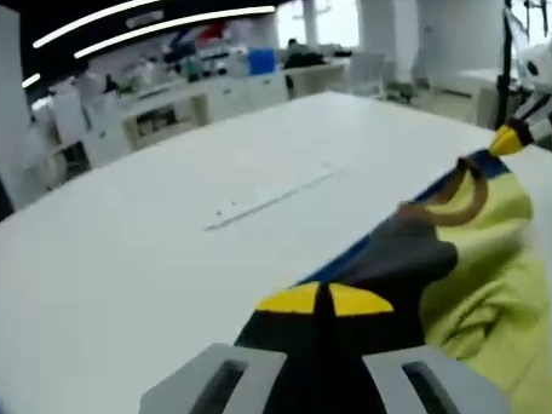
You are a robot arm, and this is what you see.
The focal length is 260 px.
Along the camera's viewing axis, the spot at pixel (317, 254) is 315 mm out.
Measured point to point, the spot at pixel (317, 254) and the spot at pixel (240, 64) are 2710 mm apart.
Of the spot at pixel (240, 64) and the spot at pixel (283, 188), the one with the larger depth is the spot at pixel (240, 64).
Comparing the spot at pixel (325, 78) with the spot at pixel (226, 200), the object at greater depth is the spot at pixel (325, 78).
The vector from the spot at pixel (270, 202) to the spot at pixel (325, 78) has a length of 3029 mm.
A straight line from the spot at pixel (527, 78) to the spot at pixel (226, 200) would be 921 mm long.
